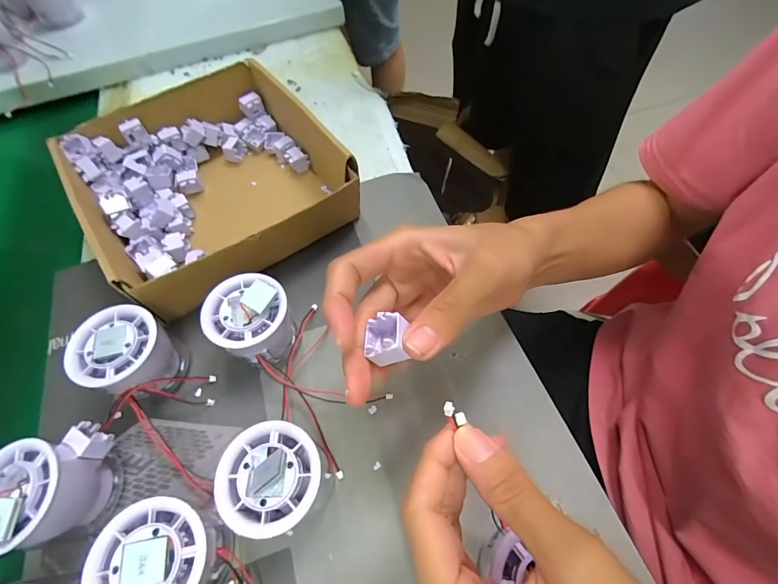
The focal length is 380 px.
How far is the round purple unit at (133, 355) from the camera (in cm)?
27.5
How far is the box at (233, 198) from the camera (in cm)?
35.3
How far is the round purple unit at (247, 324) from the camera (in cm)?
28.2
